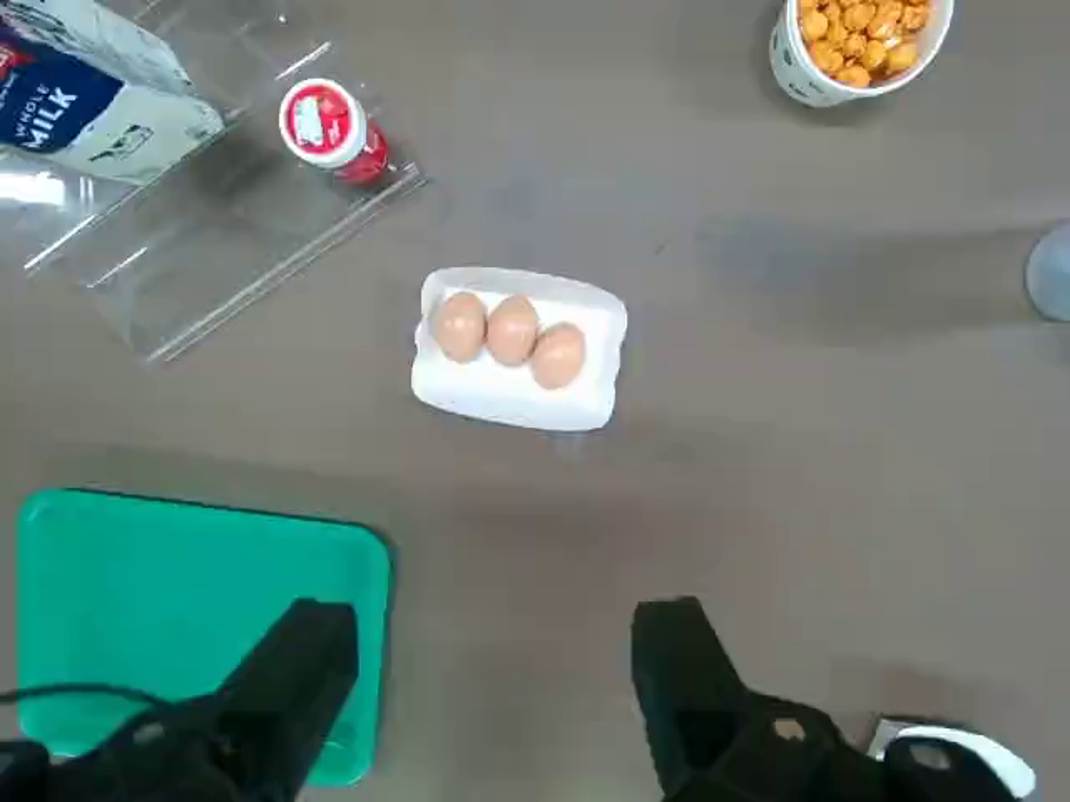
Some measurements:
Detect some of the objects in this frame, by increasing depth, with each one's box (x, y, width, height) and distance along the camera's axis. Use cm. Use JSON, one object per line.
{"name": "milk carton", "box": [0, 0, 222, 184], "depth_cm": 33.2}
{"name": "red and white bottle", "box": [279, 79, 109, 105], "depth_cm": 42.7}
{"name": "popcorn cup", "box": [769, 0, 186, 107], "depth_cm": 49.3}
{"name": "brown egg", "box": [433, 292, 54, 71], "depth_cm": 53.7}
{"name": "brown egg", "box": [487, 296, 51, 70], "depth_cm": 53.8}
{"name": "brown egg", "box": [530, 322, 55, 67], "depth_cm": 54.1}
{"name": "clear plastic tray", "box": [0, 0, 426, 363], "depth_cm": 56.0}
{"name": "white egg tray", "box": [411, 267, 216, 164], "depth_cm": 56.2}
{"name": "green plastic tray", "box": [17, 490, 374, 295], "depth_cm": 61.0}

